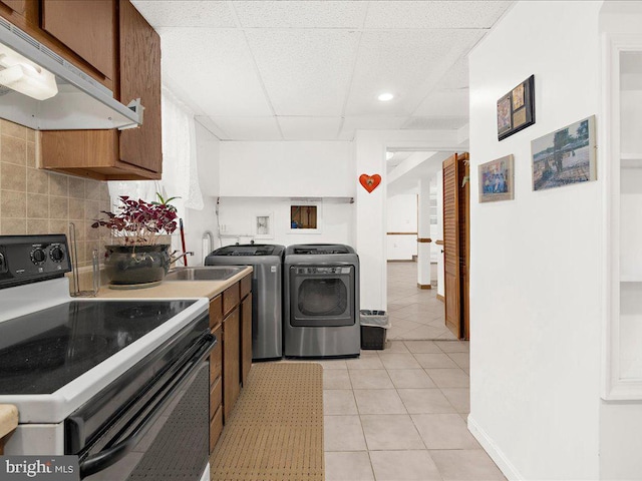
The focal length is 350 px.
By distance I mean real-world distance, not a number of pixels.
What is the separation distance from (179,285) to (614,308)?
185 cm

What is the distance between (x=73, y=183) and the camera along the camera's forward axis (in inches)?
65.8

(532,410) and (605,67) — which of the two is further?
(532,410)

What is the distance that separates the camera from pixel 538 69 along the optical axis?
1.45 metres

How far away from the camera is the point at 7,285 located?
1.18 meters

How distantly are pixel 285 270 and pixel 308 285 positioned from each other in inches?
10.1

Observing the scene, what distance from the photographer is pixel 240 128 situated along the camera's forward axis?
3684 mm

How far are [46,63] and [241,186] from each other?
324cm

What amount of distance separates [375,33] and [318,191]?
231 centimetres

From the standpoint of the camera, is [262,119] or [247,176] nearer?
[262,119]

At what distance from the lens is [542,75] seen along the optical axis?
1426 millimetres

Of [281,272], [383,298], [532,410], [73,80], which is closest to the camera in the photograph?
[73,80]

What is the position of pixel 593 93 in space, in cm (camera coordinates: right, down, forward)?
(91, -49, 115)

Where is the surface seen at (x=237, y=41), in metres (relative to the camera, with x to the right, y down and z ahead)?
(-0.48, -1.15, 2.01)

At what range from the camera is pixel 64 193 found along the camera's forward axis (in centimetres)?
161

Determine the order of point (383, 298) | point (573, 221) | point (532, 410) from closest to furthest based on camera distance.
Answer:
point (573, 221) → point (532, 410) → point (383, 298)

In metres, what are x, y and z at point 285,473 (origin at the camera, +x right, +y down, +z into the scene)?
(-0.17, 1.13, 1.68)

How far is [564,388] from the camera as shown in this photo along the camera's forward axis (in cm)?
130

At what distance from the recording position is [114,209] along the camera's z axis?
2027 mm

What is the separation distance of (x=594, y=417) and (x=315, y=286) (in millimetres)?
2276

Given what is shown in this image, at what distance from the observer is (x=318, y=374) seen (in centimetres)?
288

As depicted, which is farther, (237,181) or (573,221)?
(237,181)

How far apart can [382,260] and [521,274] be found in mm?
2158
